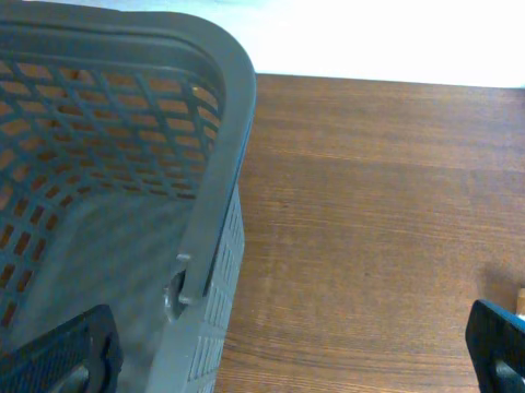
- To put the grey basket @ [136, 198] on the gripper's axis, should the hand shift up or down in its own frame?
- Down
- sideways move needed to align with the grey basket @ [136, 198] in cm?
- Left: 21.2 cm
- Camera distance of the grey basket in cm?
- About 47.3 cm
